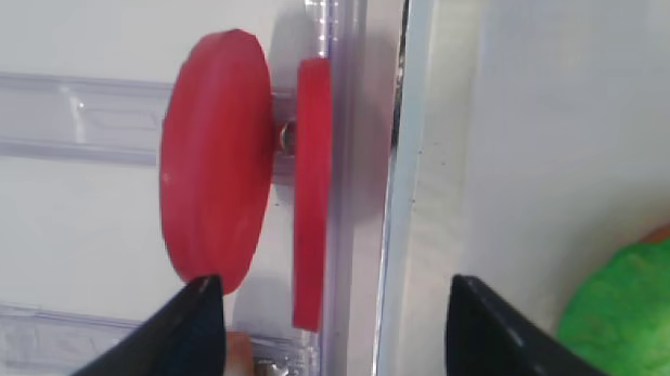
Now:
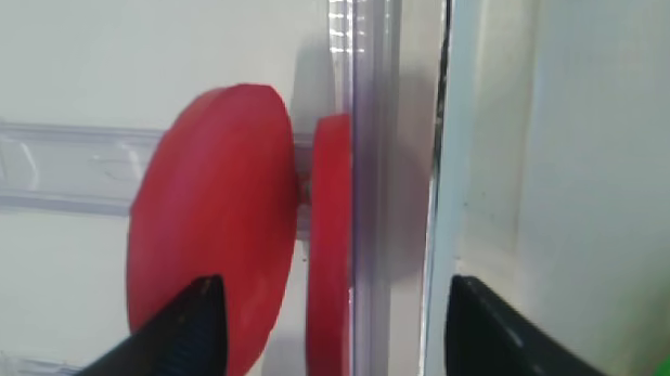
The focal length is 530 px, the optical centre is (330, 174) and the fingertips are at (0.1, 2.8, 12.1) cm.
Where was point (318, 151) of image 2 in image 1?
[301, 90]
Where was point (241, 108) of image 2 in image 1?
[236, 53]
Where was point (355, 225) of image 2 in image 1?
[332, 164]
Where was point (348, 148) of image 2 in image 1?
[328, 90]
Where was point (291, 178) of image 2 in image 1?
[269, 125]
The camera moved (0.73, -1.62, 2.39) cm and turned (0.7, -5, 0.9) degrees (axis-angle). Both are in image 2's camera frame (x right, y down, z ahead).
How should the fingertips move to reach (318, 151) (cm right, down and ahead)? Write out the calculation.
Same point in image 1: (301, 90)
Lens distortion: small
With the camera's turn undone = (301, 90) rotated by (-0.7, 5, -0.9) degrees = (346, 97)
Shift in y = 97 - 151 = -54 px
Pixels from centre = 97 - 174 = -77 px
Depth = (focal length * move down - pixels from centre * move ahead) / shift = (530 * (-1.62) - (-77) * 2.39) / (-54) = (-858.6 - (-184.03)) / (-54) = -674.57 / (-54) = 12.5 cm
Right of the camera = (x - centre x) * depth / focal length = (318 - 330) * 12.5 / 530 = -0.3 cm
Down from the camera = (y - centre y) * depth / focal length = (151 - 174) * 12.5 / 530 = -0.5 cm
Offset = (right, down, depth) - fingertips = (-0.3, -0.5, 12.5) - (0.1, 2.8, 12.1) = (-0.4, -3.3, 0.4) cm
If I closed now, would that point be between the fingertips? no
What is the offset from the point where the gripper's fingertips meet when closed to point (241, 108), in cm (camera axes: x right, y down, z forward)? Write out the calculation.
Same point in image 1: (236, 53)
Lens distortion: small
With the camera's turn undone = (236, 53) rotated by (-0.7, 5, -0.9) degrees = (281, 62)
Shift in y = 62 - 108 = -46 px
Pixels from centre = 62 - 174 = -112 px
Depth = (focal length * move down - pixels from centre * move ahead) / shift = (530 * (-1.62) - (-112) * 2.39) / (-46) = (-858.6 - (-267.68)) / (-46) = -590.92 / (-46) = 12.8 cm
Right of the camera = (x - centre x) * depth / focal length = (241 - 330) * 12.8 / 530 = -2.1 cm
Down from the camera = (y - centre y) * depth / focal length = (108 - 174) * 12.8 / 530 = -1.6 cm
Offset = (right, down, depth) - fingertips = (-2.1, -1.6, 12.8) - (0.1, 2.8, 12.1) = (-2.2, -4.4, 0.7) cm
If I closed now, would that point be between the fingertips? no
